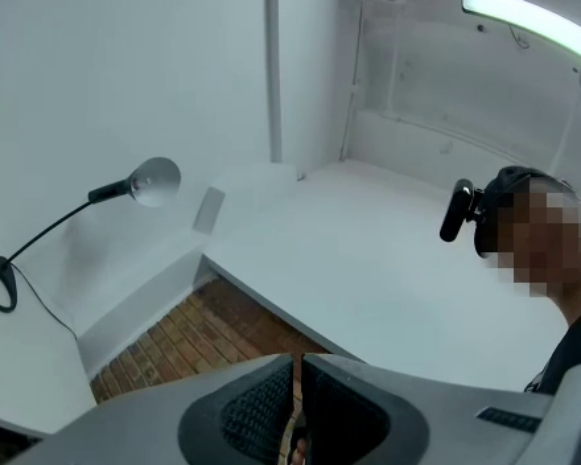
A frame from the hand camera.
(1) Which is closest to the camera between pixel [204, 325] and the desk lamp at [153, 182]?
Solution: desk lamp at [153, 182]
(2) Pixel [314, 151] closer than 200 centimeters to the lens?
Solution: yes
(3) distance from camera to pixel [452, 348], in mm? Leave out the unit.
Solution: 479
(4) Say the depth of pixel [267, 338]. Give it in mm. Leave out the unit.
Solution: 672
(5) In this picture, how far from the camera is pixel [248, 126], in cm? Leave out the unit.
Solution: 96.9
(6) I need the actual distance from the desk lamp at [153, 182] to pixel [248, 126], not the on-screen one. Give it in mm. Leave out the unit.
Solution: 643
